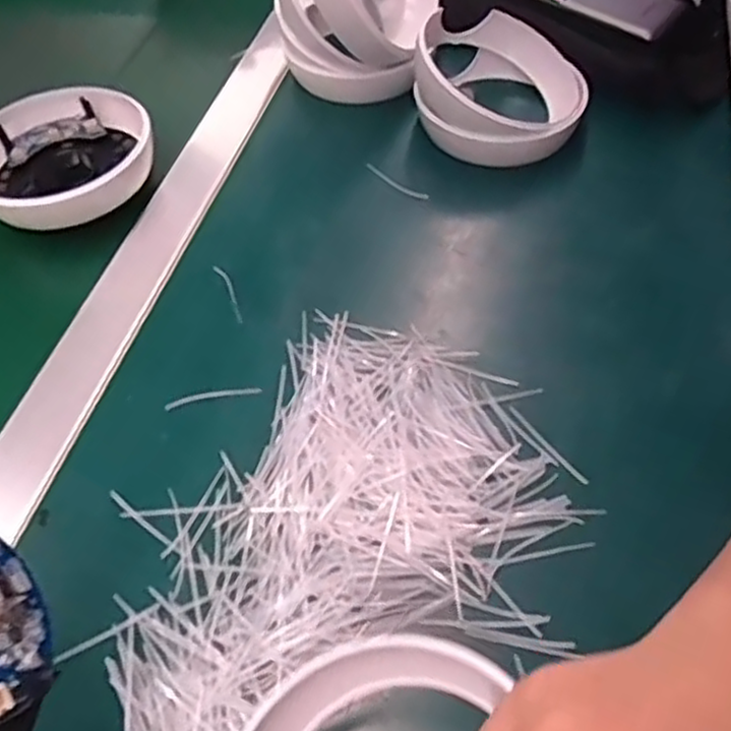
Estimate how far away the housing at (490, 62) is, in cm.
50.5
